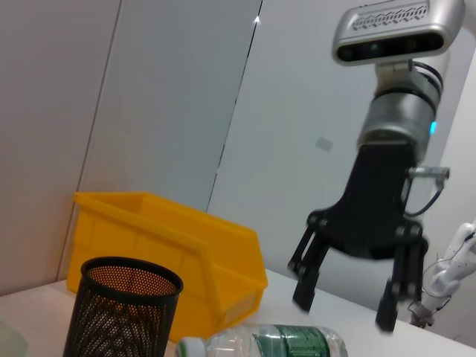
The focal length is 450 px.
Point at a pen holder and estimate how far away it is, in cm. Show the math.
Pixel: (123, 304)
Endpoints: (75, 302), (171, 322)
Size in the image = √((171 − 75)² + (322 − 302)²) = 98 px
Physical size ≈ 7.4 cm
Depth = focal length × physical size / size in the image = 450 × 7.4 / 98 = 34.0 cm
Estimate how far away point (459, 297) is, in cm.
237.7
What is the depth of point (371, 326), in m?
0.71
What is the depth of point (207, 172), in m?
0.90
